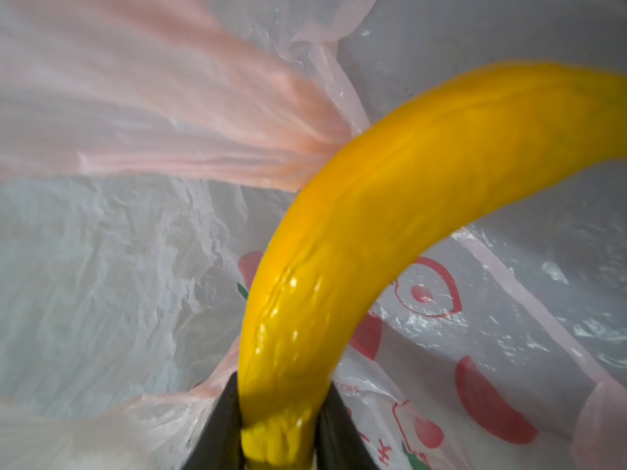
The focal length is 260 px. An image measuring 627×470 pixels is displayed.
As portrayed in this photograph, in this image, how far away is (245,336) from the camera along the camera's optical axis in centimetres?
6.9

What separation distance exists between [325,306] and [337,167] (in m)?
0.030

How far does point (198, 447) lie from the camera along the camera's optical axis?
59 millimetres

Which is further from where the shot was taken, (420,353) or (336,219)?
(420,353)

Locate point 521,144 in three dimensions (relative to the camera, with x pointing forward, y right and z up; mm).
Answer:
(54, 39, 16)

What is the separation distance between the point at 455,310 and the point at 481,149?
0.160 meters

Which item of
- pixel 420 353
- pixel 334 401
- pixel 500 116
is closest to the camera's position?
pixel 500 116

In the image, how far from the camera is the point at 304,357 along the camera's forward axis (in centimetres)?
6.6

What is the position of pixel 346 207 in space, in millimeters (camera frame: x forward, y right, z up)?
(55, 6, 5)

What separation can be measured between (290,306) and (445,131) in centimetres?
4.6

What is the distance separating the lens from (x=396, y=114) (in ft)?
0.190

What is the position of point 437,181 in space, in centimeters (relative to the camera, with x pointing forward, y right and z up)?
(5.4, 2.4, 1.0)

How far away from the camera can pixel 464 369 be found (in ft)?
0.620

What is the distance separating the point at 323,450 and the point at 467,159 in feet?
0.232

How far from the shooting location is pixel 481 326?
178 millimetres

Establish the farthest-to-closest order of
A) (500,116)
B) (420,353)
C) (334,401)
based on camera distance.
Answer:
1. (420,353)
2. (334,401)
3. (500,116)

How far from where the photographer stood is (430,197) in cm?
5.5

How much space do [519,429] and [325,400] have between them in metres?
0.170

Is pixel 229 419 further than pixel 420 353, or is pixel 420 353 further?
pixel 420 353

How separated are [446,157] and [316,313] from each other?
0.133 feet

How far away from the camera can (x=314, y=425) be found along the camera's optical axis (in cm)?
7.3

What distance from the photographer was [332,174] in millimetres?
59
